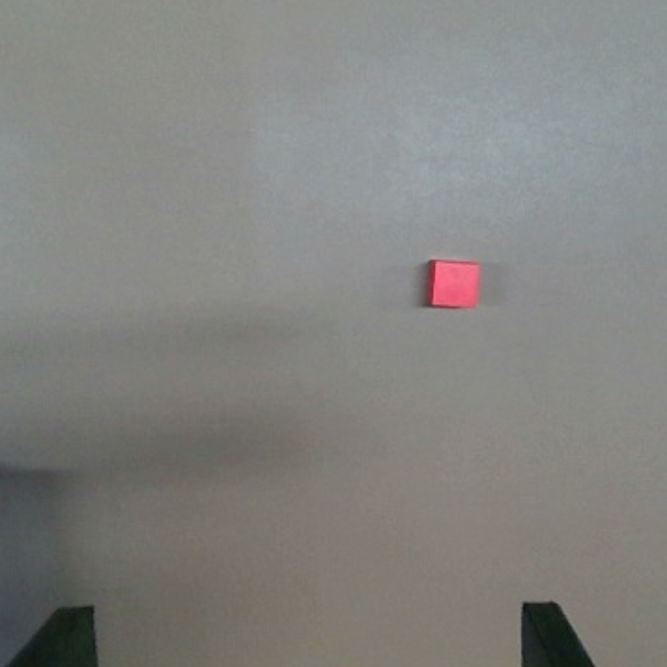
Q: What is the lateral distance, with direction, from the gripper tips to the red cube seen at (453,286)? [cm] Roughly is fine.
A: right by 9 cm
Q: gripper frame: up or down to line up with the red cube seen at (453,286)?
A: up
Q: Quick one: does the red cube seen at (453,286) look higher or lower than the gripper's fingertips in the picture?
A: higher
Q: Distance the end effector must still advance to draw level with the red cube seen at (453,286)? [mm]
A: about 428 mm
